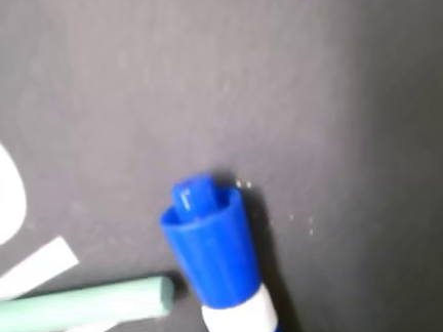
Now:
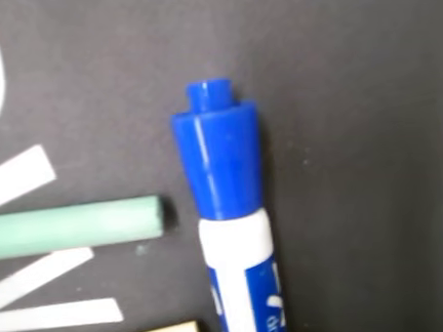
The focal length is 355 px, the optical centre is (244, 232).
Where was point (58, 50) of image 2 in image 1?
[64, 159]
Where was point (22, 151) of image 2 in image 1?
[48, 242]
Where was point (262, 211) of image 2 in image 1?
[262, 290]
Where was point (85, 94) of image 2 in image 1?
[92, 192]
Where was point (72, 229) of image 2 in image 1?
[92, 311]
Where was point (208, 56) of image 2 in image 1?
[199, 147]
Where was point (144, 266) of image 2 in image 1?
[164, 328]
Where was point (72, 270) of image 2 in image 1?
out of view
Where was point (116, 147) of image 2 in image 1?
[125, 233]
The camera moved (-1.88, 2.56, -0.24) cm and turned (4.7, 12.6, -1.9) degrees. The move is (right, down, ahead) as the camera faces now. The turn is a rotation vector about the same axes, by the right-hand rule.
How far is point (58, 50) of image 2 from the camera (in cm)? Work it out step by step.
Same point in image 1: (64, 159)
Lens distortion: small
Corrected for the turn = (64, 159) rotated by (-4.7, -12.6, 1.9) degrees = (-42, 172)
Parallax in y = 172 - 50 = 122 px
Pixels from centre = 172 - 232 = -60 px
Depth = (focal length * move down - pixels from centre * move ahead) / parallax = (355 * 2.56 - (-60) * (-0.24)) / 122 = (908.8 - 14.4) / 122 = 894.4 / 122 = 7.3 cm
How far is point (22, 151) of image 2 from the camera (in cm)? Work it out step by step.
Same point in image 1: (48, 242)
Lens distortion: small
Corrected for the turn = (48, 242) rotated by (-4.7, -12.6, 1.9) degrees = (-73, 266)
Parallax in y = 266 - 151 = 115 px
Pixels from centre = 266 - 232 = 34 px
Depth = (focal length * move down - pixels from centre * move ahead) / parallax = (355 * 2.56 - 34 * (-0.24)) / 115 = (908.8 - (-8.16)) / 115 = 916.96 / 115 = 8.0 cm
